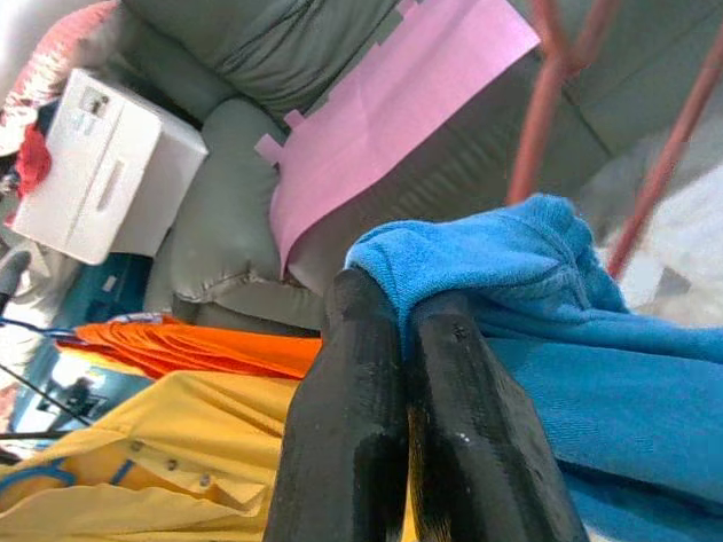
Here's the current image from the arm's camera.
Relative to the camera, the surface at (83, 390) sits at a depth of 1.074 metres.
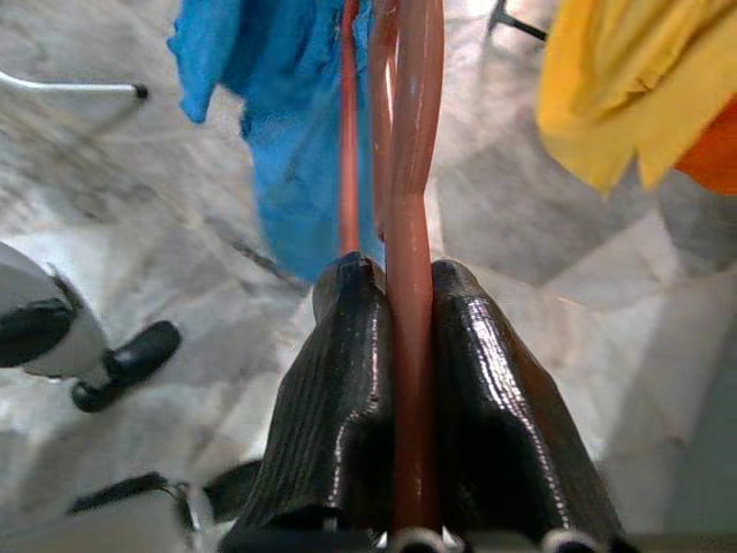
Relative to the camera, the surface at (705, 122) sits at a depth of 0.527 metres.
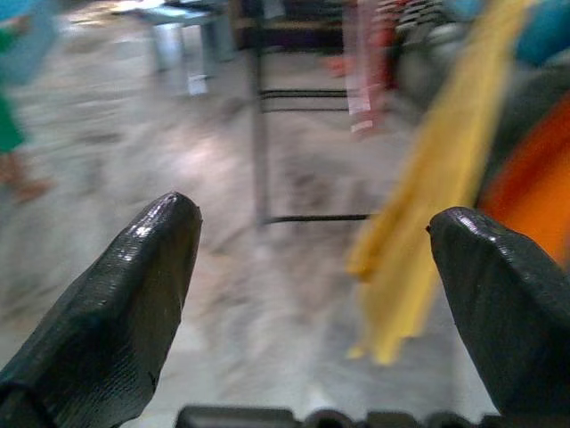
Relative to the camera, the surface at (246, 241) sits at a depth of 1.005 metres.
